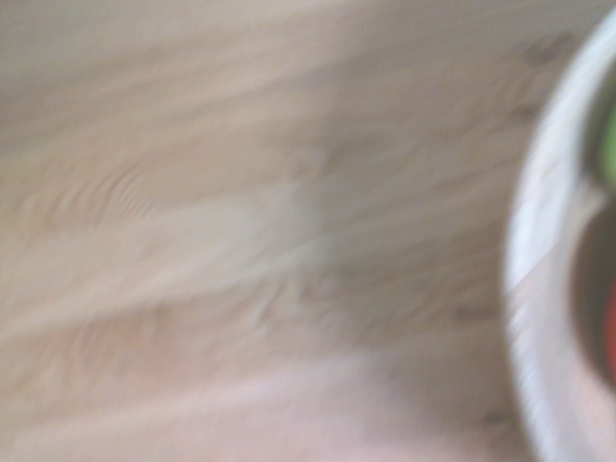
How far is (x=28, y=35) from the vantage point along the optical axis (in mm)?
378

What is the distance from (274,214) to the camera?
0.353 m

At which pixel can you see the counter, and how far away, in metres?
[244, 245], 0.351 metres

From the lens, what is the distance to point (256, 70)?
36.7cm

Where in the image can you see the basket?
(531, 296)

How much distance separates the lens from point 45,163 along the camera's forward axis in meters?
0.366

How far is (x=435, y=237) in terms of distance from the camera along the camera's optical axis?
345 millimetres

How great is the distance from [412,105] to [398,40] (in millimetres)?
40

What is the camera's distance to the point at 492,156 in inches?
13.78

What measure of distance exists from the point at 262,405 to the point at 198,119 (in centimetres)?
16.6

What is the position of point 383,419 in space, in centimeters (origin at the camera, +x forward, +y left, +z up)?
(33.1, -4.0, -10.0)

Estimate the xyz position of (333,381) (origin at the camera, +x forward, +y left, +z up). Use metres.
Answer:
(0.335, -0.014, -0.081)

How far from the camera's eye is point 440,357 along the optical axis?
1.096ft

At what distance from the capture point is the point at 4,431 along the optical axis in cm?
34.2

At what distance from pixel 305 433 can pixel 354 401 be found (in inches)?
1.22

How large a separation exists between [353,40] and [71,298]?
0.717 ft
